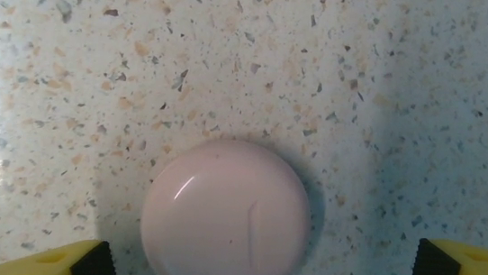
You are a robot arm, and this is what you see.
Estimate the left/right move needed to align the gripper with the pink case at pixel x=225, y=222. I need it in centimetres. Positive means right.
-1.0

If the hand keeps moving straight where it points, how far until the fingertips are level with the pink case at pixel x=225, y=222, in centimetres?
0.7

